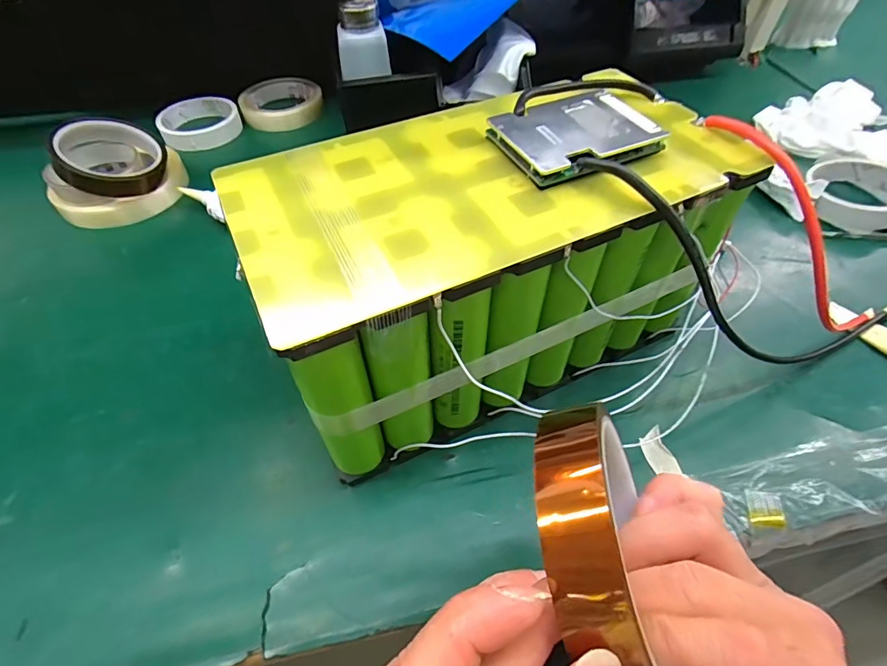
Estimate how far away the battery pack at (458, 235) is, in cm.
29.5
